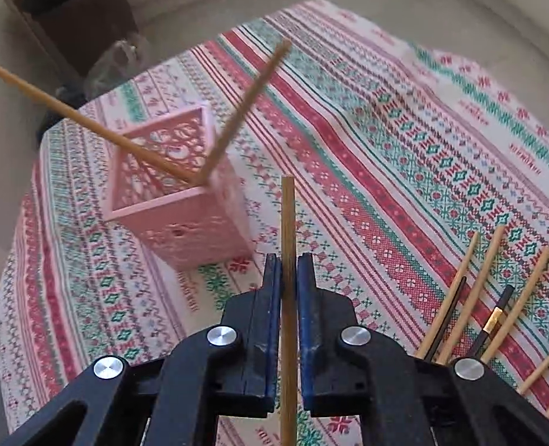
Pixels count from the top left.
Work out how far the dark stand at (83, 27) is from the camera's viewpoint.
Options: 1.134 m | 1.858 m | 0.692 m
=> 0.692 m
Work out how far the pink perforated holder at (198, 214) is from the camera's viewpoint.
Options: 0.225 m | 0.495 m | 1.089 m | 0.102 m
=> 0.225 m
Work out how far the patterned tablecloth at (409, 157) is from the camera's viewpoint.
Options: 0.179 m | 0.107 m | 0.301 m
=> 0.301 m
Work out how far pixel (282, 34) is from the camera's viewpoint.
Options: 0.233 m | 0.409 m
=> 0.409 m
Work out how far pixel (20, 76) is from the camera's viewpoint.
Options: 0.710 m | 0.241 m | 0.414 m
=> 0.710 m
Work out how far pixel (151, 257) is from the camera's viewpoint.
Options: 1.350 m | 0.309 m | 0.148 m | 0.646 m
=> 0.309 m
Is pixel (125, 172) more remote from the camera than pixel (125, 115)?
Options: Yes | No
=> No
